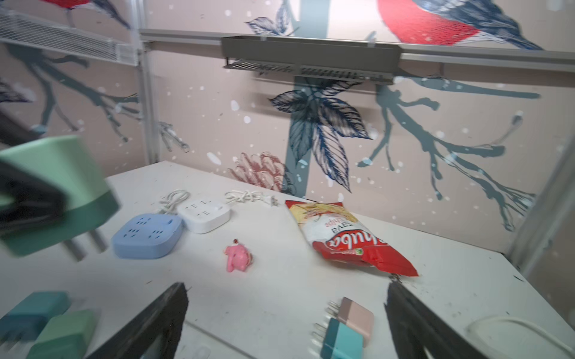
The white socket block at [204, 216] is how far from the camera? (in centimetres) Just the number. 44.6
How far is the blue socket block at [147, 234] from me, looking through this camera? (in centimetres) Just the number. 37.3
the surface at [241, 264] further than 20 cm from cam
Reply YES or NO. YES.
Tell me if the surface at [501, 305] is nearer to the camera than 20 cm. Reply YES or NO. NO.
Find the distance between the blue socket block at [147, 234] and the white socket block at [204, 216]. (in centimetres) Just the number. 10.7
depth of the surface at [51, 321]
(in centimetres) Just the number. 23.4
